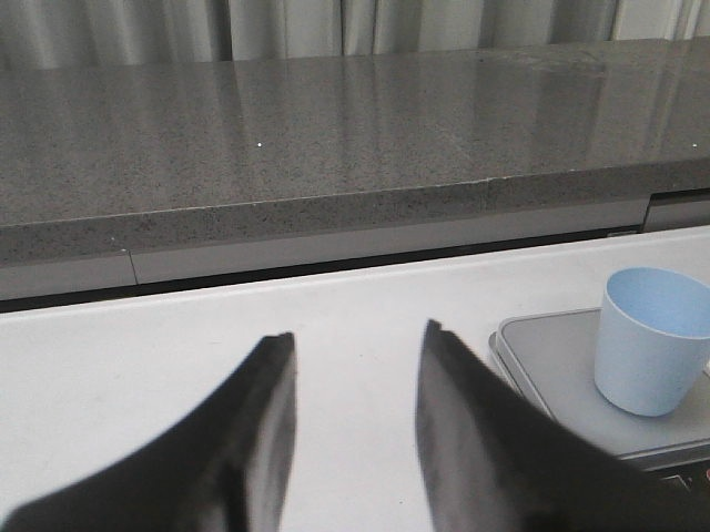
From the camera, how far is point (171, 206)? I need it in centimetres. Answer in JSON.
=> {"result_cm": 52.4}
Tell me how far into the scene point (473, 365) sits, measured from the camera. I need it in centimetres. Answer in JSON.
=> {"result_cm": 10.1}
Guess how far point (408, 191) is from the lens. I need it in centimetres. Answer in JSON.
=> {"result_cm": 56.3}
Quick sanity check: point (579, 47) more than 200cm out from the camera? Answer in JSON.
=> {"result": false}
